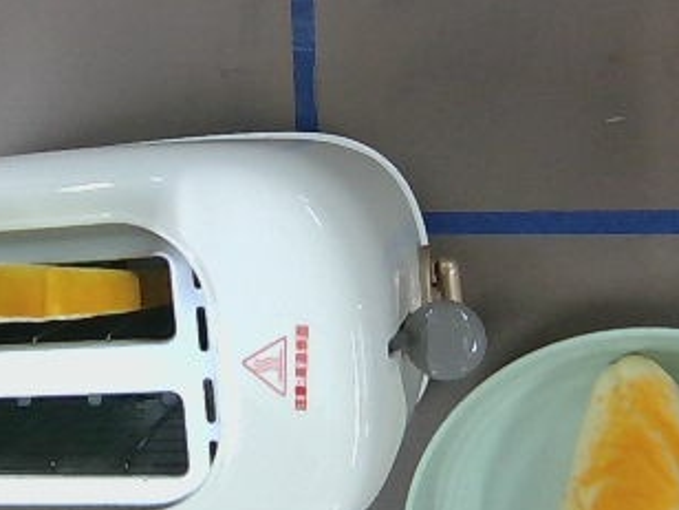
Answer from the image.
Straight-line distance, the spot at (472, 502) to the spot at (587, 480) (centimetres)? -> About 6.1 centimetres.
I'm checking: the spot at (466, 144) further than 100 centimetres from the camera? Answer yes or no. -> no
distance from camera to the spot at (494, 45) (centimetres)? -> Estimated at 43.3 centimetres.
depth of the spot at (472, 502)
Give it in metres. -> I'd estimate 0.465 metres.
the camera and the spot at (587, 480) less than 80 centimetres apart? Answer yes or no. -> yes
